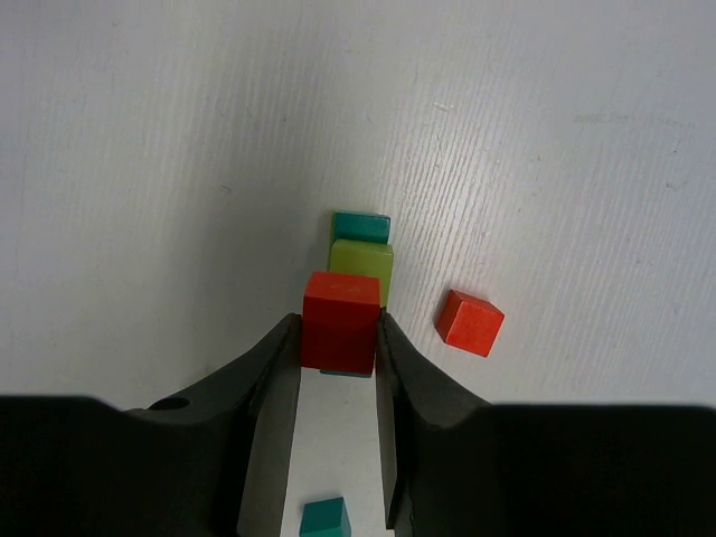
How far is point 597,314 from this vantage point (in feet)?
0.820

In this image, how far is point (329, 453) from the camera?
10.48 inches

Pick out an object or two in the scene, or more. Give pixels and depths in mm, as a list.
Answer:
- red cube (339, 322): 140 mm
- lime block (361, 266): 178 mm

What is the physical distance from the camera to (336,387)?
0.847 ft

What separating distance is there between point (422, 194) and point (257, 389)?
176 millimetres

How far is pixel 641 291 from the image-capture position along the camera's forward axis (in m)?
0.248

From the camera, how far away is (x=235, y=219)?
241 millimetres

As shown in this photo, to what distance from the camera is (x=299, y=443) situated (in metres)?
0.265

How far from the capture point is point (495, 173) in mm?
236

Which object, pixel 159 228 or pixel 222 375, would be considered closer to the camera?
pixel 222 375

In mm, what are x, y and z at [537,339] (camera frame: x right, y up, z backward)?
(104, -37, -253)

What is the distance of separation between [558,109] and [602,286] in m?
0.102

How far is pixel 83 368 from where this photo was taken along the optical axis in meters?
0.257

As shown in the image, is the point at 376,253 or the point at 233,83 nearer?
the point at 376,253

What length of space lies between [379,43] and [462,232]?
108 millimetres

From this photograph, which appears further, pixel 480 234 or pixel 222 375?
pixel 480 234

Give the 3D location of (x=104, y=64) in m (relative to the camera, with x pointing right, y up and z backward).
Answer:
(-0.132, 0.110, -0.226)

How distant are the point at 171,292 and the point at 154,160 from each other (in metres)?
0.073
